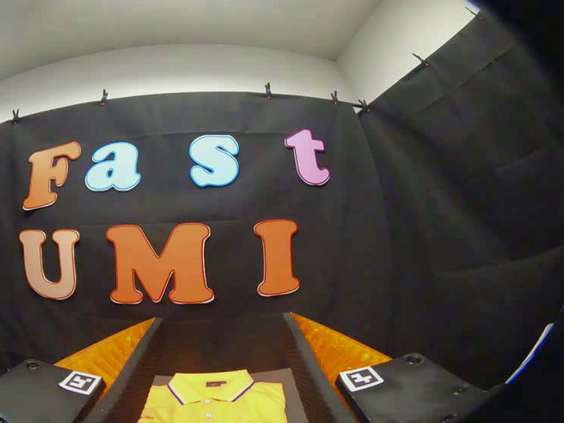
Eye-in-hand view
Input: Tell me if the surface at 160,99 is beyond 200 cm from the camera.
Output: No.
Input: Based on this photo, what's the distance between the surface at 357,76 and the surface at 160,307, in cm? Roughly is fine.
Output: 212 cm.
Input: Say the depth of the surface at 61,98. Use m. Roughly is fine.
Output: 0.98 m.
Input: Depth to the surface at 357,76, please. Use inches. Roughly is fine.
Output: 64 in.
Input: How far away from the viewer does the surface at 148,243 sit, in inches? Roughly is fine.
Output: 32 in.
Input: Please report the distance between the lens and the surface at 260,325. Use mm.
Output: 850 mm.
